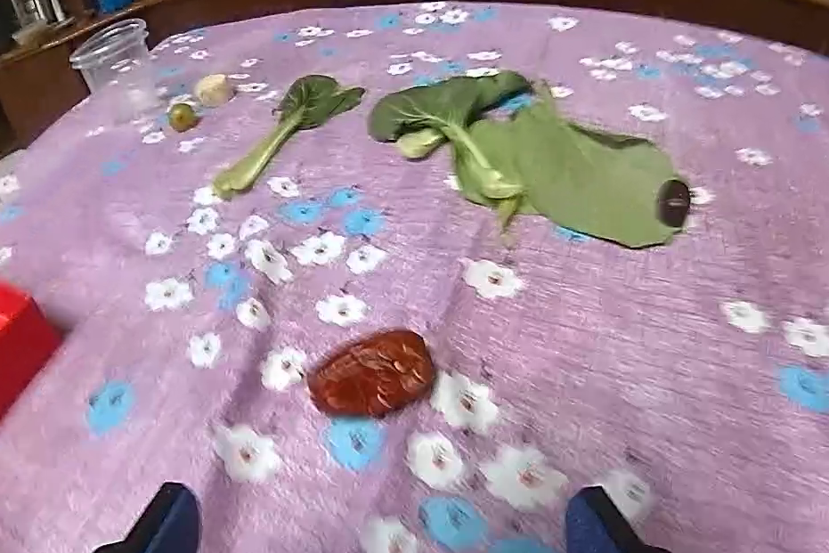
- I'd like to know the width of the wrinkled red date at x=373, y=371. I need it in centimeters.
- 2.9 centimetres
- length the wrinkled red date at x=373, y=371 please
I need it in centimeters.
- 4.4 centimetres
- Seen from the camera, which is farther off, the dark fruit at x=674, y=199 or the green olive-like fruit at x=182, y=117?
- the green olive-like fruit
